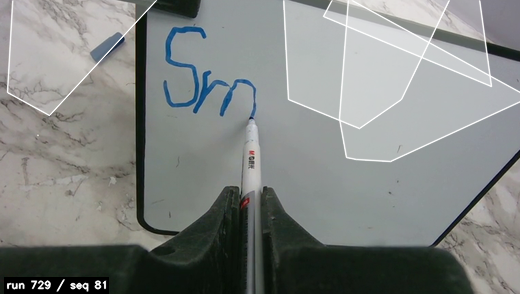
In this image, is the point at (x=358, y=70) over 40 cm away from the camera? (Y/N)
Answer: N
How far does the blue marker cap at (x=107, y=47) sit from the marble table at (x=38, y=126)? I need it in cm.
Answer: about 10.6 cm
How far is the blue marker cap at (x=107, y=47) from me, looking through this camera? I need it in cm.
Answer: about 32.0 cm
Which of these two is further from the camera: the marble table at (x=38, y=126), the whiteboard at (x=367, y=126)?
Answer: the marble table
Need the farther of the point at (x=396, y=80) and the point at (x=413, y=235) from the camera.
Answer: the point at (x=413, y=235)
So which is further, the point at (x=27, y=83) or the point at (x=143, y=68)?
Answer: the point at (x=27, y=83)
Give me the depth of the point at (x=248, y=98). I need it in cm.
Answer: about 19.1 cm
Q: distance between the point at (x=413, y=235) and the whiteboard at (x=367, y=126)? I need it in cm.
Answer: about 15.3 cm
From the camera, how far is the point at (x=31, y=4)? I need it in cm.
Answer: about 32.0 cm
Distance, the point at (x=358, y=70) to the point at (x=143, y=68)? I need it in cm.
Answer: about 13.1 cm
